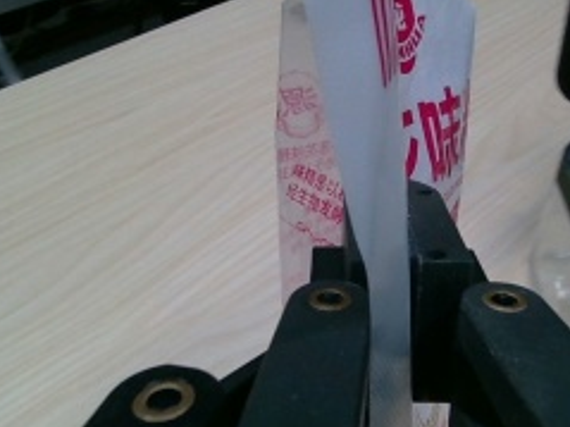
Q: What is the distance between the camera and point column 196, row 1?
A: It's 1.073 m away.
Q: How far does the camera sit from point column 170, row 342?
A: Roughly 0.271 m from the viewpoint.
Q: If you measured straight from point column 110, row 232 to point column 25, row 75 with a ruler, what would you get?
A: The distance is about 1.538 m.
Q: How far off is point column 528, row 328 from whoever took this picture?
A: It's about 0.064 m away.
